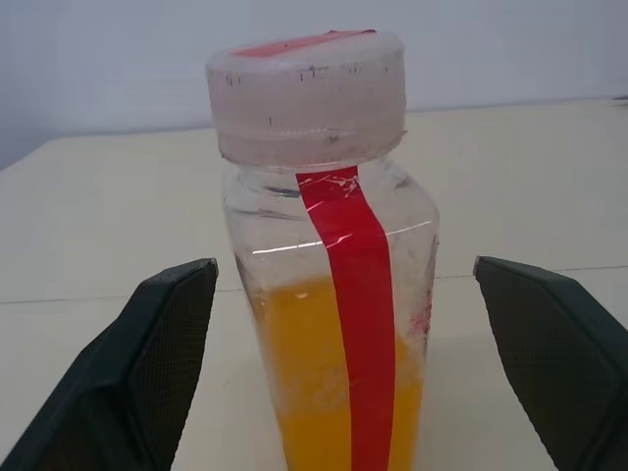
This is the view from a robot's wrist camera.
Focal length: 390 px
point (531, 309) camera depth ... 3 in.
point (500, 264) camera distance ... 4 in.
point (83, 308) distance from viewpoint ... 11 in.
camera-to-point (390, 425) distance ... 4 in.
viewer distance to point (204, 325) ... 4 in.
